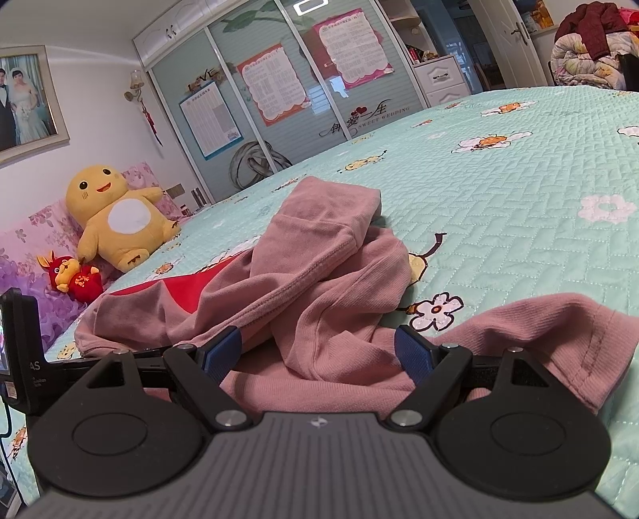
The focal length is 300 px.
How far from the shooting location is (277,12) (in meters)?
1.78

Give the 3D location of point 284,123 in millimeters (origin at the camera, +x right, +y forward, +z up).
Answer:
(-301, 2250, 1125)

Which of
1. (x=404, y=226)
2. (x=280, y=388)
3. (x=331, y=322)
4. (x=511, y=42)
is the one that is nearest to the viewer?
(x=280, y=388)

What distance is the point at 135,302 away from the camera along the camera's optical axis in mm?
264

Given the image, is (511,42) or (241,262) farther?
(511,42)

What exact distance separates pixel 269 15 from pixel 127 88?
1.32 meters

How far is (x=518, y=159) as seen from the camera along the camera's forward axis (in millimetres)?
298

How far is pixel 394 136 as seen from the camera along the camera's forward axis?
905 mm

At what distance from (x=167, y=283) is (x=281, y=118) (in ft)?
7.55

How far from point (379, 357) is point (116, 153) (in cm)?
223.5

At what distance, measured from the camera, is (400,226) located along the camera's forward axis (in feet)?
0.93

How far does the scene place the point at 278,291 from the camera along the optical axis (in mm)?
174

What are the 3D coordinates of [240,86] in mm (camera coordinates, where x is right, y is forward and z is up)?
(-670, 2123, 1454)

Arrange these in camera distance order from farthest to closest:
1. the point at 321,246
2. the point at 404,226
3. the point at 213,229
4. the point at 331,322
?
the point at 213,229
the point at 404,226
the point at 321,246
the point at 331,322

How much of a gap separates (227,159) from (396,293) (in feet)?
8.43

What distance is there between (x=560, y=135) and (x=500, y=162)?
0.14 m

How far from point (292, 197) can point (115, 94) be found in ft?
8.13

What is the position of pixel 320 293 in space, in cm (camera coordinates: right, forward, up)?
(0.0, 17.9, -2.0)

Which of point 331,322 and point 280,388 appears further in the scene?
point 331,322

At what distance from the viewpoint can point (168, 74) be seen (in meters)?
2.07

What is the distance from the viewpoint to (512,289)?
0.14 m

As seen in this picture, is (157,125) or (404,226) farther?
(157,125)

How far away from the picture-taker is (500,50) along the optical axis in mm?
1983
